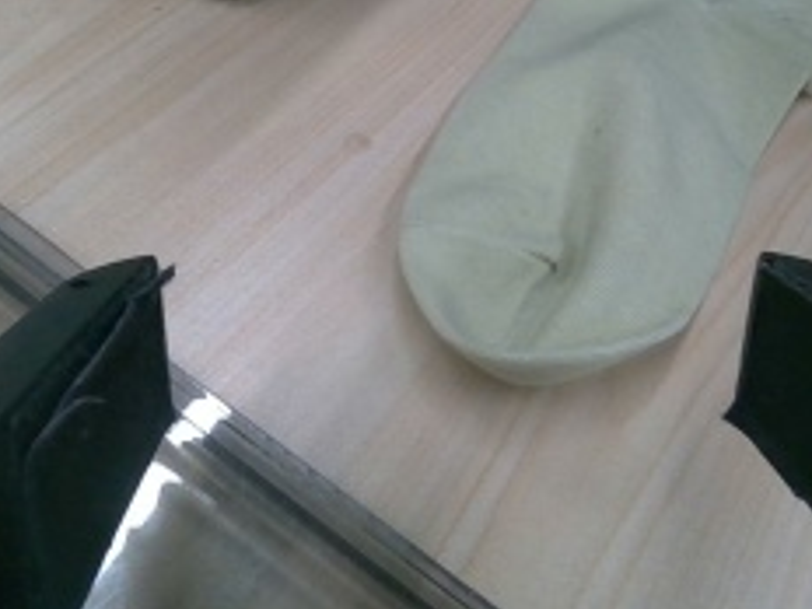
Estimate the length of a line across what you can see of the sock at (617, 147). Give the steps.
Real size ≈ 7.3 cm
Edge pixels: (485, 68), (737, 219)
Size in the image = √((737 − 485)² + (219 − 68)²) = 294 px
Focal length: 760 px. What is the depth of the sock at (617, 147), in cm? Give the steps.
Distance from the camera = focal length × real size / size in the image = 760 × 7.3 / 294 = 18.9 cm
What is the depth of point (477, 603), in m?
0.125
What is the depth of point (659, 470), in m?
0.146
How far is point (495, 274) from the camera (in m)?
0.164
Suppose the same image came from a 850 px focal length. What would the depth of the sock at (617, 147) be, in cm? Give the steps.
Distance from the camera = focal length × real size / size in the image = 850 × 7.3 / 294 = 21.1 cm
